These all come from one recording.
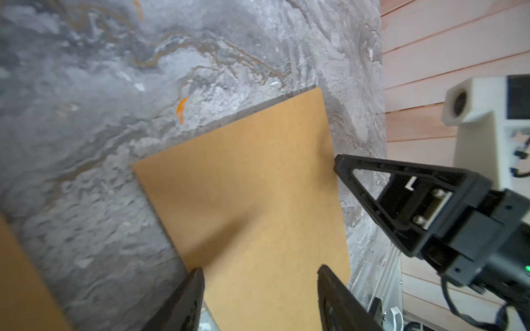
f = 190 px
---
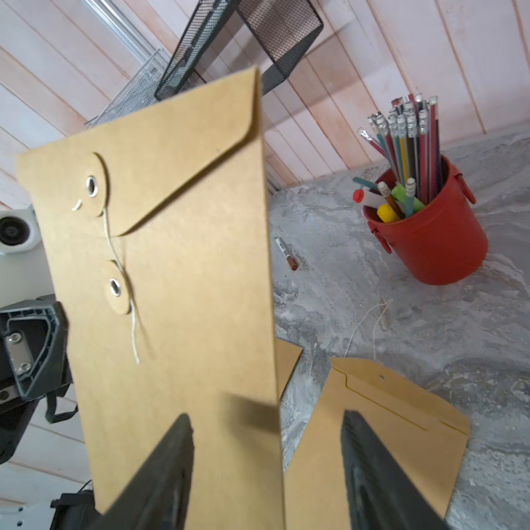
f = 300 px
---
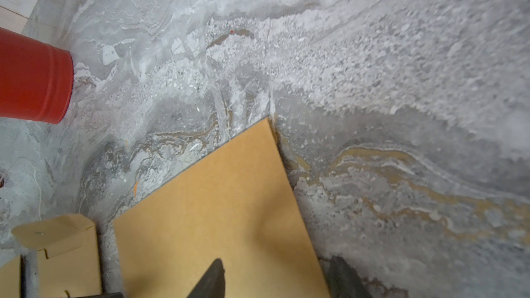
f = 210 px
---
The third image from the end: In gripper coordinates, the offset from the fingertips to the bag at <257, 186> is 0.2 cm to the left, 2.2 cm up and 4.5 cm forward.
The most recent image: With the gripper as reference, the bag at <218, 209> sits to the left.
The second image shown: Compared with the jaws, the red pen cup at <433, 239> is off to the right.
